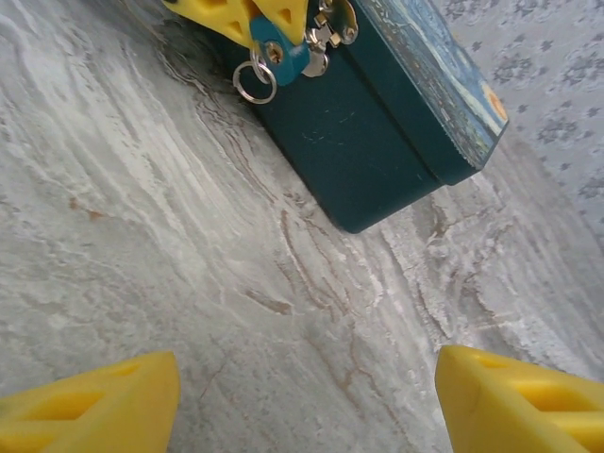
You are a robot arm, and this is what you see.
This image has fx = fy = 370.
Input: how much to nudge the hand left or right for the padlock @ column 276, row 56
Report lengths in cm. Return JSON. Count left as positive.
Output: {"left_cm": 1.1}
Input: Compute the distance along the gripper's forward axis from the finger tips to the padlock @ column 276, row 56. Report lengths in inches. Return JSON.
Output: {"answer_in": 3.1}
